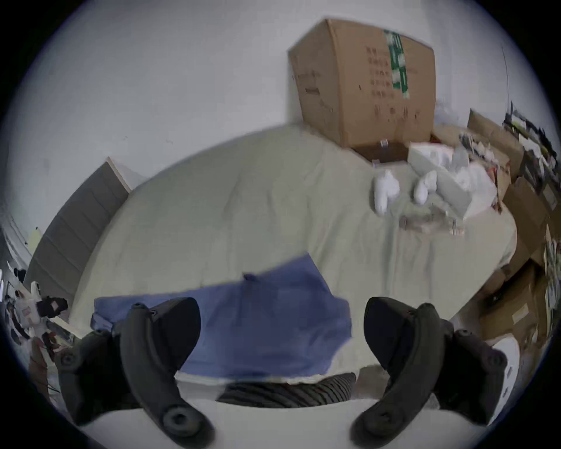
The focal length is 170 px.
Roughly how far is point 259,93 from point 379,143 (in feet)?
2.55

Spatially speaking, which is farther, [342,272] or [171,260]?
[171,260]

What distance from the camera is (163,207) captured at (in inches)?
22.78

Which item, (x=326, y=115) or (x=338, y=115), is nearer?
(x=338, y=115)

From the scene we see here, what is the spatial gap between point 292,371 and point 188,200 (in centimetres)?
59.7

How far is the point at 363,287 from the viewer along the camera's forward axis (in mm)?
234

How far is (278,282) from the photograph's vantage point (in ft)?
0.90

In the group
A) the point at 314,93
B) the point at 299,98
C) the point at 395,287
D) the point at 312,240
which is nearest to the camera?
the point at 395,287

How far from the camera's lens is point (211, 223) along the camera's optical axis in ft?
1.38

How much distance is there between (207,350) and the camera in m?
0.20

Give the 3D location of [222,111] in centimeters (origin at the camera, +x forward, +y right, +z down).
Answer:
(86.0, -37.3, -72.4)

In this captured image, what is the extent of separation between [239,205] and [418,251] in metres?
0.44

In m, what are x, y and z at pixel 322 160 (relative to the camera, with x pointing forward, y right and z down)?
(0.521, 0.140, -0.215)

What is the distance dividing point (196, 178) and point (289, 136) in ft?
1.63

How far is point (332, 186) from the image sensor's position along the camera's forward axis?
0.42 meters

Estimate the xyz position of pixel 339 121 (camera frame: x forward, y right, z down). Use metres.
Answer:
(0.517, 0.220, -0.387)

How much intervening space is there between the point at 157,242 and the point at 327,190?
0.53 meters

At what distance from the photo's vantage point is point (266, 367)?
0.18m

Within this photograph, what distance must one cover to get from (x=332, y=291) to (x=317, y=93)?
0.78 m

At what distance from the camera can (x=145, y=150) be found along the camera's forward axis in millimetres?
872

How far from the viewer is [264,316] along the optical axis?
236mm

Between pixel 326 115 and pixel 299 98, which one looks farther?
pixel 299 98

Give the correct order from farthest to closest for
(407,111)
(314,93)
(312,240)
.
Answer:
(314,93)
(407,111)
(312,240)
